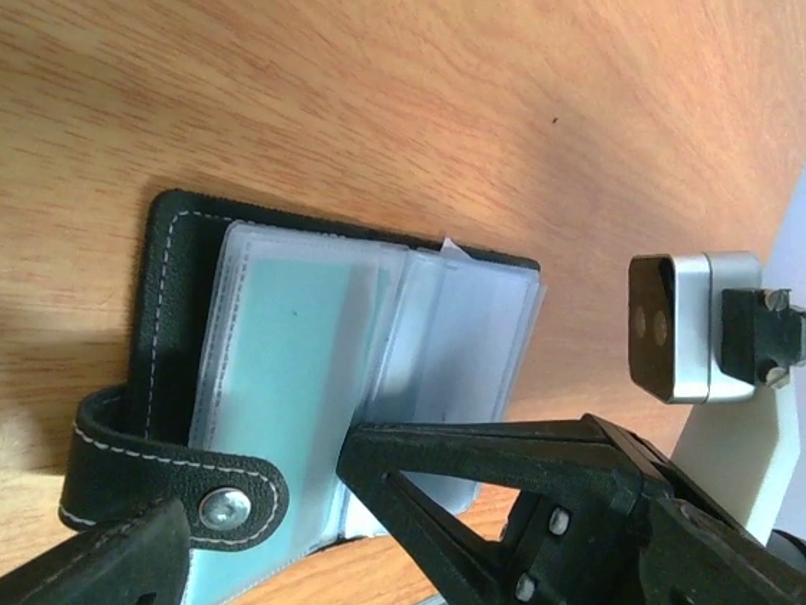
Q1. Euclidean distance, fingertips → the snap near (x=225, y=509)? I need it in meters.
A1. around 0.038 m

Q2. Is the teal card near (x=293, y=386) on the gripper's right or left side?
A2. left

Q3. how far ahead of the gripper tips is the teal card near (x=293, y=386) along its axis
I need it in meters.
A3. around 0.048 m

